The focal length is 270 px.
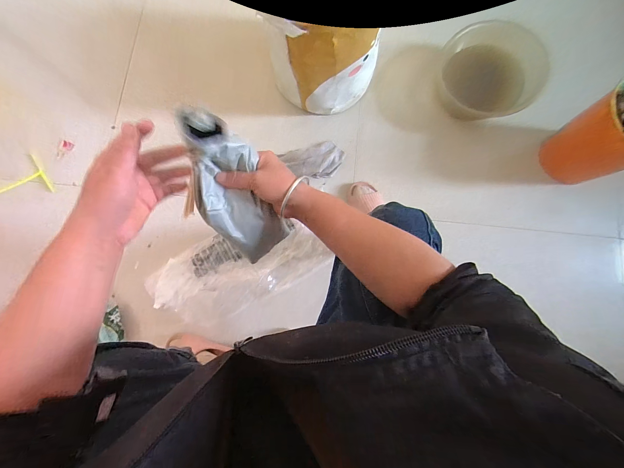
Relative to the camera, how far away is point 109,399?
29.0 centimetres

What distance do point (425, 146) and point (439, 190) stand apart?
0.15 meters

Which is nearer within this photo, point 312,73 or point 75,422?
point 75,422

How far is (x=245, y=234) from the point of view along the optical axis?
0.37 metres

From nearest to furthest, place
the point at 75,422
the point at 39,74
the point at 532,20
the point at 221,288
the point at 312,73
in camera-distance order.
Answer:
the point at 75,422 < the point at 312,73 < the point at 221,288 < the point at 532,20 < the point at 39,74

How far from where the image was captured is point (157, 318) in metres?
0.78

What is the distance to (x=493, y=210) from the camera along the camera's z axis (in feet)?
2.77

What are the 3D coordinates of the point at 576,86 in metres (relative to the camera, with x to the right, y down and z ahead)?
(0.755, -0.421, 0.779)

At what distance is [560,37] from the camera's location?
2.671 ft

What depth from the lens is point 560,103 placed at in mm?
809

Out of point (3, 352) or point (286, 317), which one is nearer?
point (3, 352)

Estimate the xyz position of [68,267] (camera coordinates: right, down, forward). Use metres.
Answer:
(-0.226, 0.032, 0.253)

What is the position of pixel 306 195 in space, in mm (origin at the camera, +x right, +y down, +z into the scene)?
(-7, -47, 332)

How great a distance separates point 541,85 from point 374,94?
496 mm

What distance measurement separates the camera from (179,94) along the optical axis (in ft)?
3.38

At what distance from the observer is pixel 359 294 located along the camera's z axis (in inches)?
14.78

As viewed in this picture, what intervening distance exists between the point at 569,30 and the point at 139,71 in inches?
53.83

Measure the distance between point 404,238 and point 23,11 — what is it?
1751 mm

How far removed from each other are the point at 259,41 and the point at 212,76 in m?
0.22

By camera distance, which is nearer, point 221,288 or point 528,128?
point 221,288

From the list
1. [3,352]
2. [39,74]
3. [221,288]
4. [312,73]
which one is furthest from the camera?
[39,74]

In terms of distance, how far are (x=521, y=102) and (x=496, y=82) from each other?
0.364 ft

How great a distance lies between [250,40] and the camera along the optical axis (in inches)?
39.70
